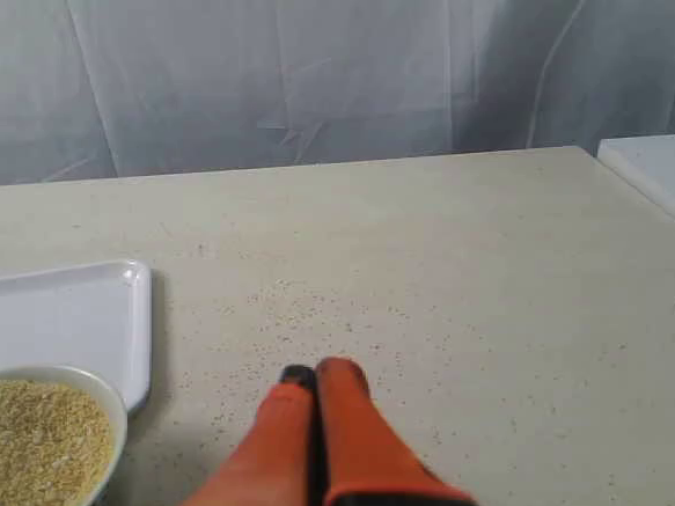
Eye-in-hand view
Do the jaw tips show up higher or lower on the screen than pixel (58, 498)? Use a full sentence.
In the image, the jaw tips appear higher than pixel (58, 498).
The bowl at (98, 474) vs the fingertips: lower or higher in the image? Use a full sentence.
The bowl at (98, 474) is lower in the image.
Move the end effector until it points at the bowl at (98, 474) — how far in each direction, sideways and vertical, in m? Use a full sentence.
The lateral and vertical move bringing the gripper in line with the bowl at (98, 474) is 0.097 m left and 0.113 m down.
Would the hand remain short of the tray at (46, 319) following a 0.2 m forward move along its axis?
Yes.
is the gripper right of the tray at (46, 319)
Yes.
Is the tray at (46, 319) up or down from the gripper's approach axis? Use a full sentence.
In the tool frame, the vertical direction toward the tray at (46, 319) is down.
